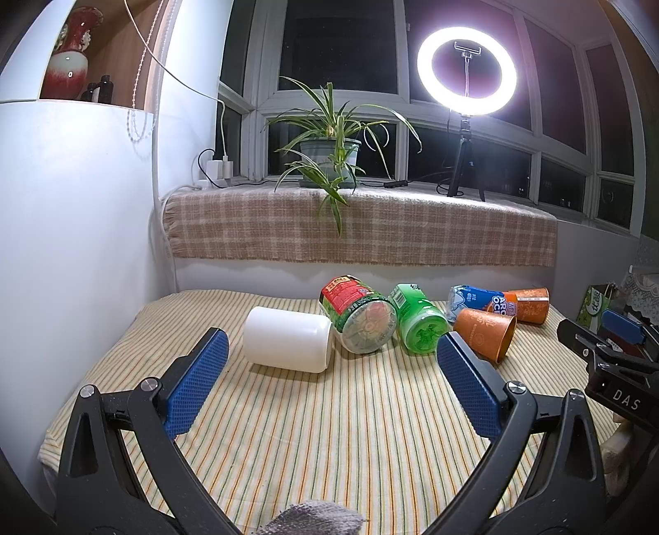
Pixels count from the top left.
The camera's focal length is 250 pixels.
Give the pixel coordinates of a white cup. x=288, y=345
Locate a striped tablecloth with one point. x=330, y=431
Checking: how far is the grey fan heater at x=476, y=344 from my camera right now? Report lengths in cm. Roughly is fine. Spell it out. No grey fan heater in view
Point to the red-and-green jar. x=357, y=313
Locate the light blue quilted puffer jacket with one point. No light blue quilted puffer jacket in this image
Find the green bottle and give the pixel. x=417, y=323
